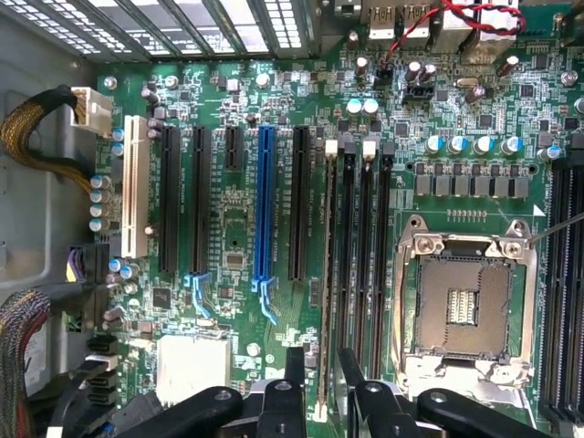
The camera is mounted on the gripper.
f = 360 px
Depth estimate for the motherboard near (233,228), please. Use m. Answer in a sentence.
The distance from the camera to the motherboard near (233,228) is 0.223 m.
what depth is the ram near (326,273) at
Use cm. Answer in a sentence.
The range from the camera to the ram near (326,273) is 20.1 cm.
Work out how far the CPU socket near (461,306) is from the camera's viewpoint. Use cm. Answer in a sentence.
The distance from the camera to the CPU socket near (461,306) is 20.5 cm.
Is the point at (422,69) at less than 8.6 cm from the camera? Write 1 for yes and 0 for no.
0
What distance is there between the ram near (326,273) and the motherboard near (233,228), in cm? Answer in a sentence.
The 3D distance between the ram near (326,273) and the motherboard near (233,228) comes to 6.5 cm.
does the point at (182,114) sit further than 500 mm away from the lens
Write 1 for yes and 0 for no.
0
